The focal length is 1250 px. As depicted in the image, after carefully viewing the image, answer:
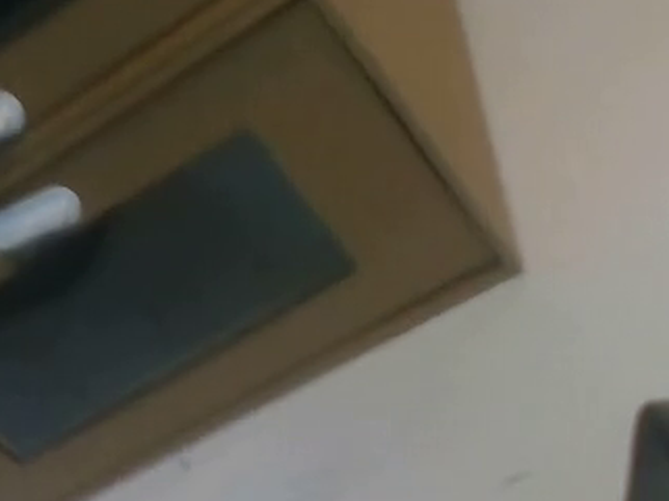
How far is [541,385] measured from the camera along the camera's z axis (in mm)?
428

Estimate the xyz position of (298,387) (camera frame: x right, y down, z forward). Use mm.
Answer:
(-15, 56, 513)

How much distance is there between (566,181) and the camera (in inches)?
20.02

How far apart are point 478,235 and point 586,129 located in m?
0.083

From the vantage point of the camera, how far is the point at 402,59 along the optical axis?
1.560 ft

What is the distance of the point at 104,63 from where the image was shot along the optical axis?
0.433 m

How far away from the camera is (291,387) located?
0.515m

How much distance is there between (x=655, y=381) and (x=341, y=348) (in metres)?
0.142

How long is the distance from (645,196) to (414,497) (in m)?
0.143

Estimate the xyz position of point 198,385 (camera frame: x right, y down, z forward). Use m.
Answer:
(-0.056, 0.056, 0.518)

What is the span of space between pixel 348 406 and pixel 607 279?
108mm

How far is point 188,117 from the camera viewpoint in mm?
447

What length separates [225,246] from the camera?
48.2 centimetres

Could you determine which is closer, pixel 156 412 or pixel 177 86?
pixel 177 86

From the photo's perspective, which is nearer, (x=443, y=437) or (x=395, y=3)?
(x=443, y=437)

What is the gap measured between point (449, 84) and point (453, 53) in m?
0.061

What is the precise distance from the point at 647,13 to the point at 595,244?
15.3 cm

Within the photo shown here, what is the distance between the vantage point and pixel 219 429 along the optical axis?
52.5cm

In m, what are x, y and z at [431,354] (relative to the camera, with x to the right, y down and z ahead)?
(0.036, 0.039, 0.477)

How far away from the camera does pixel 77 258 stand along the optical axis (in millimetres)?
484
